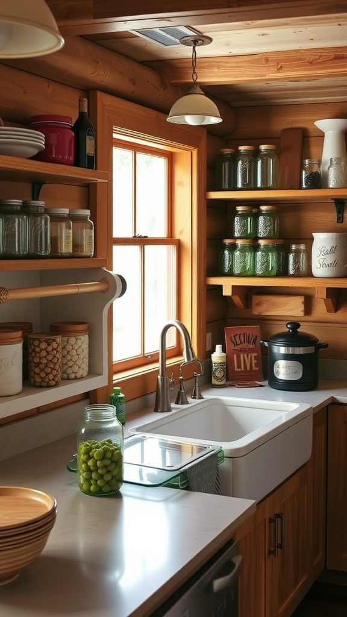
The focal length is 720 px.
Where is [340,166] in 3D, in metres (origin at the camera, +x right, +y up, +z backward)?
(0.81, 0.68, -3.50)

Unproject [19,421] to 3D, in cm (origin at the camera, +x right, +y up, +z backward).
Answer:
(-50, -37, -234)

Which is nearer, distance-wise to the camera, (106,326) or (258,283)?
(106,326)

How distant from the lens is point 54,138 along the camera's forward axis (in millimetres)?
2092

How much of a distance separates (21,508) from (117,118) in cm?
167

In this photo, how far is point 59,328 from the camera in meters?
2.24

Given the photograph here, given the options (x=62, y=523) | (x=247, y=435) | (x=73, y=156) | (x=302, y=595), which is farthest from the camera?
(x=302, y=595)

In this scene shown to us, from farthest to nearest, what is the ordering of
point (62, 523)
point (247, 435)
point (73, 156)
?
1. point (247, 435)
2. point (73, 156)
3. point (62, 523)

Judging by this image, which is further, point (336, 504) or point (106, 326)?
point (336, 504)

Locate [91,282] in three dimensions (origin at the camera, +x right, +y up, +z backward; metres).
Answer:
(-0.27, 0.08, -2.33)

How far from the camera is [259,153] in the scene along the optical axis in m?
3.73

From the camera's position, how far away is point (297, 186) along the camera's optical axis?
370 cm

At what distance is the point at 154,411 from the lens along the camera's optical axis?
301 centimetres

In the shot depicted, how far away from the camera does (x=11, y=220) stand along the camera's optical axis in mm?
1916

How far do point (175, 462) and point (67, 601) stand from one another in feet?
2.65

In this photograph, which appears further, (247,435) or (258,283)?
(258,283)

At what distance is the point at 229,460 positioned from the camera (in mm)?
2385

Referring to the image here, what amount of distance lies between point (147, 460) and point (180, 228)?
1634mm

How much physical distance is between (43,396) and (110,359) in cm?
79

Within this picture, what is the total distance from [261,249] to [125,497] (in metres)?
1.92

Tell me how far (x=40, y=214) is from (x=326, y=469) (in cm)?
200

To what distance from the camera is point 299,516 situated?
9.80 ft

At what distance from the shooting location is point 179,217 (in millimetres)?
3598
